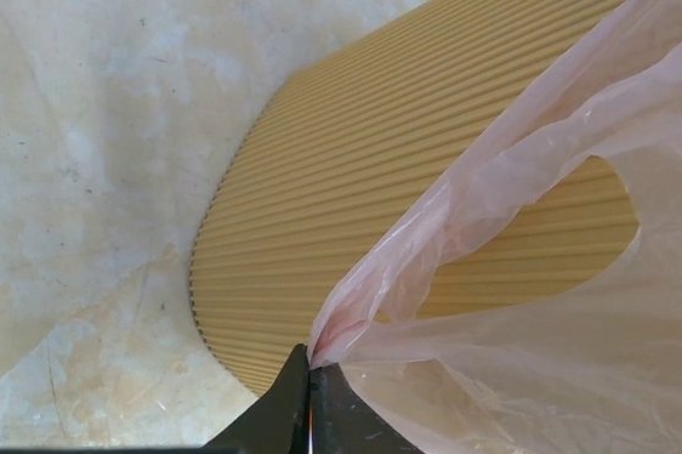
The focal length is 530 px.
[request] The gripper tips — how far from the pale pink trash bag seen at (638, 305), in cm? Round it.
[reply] 8
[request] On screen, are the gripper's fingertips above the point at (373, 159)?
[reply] no
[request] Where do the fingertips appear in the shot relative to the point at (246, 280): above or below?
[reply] below
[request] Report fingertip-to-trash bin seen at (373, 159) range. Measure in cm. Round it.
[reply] 8
